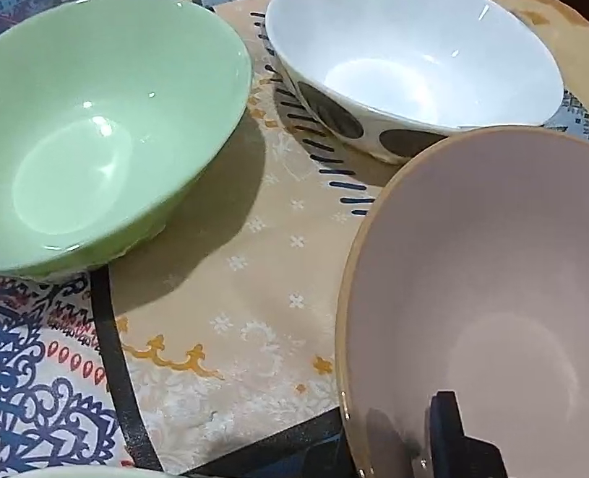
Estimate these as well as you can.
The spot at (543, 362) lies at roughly 14 centimetres from the camera.
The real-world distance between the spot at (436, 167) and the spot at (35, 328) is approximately 14 centimetres.
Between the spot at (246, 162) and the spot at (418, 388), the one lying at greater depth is the spot at (246, 162).
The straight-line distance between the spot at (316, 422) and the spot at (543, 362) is 9 centimetres.
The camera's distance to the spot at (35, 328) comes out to 13 centimetres.
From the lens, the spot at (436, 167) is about 12 centimetres away.
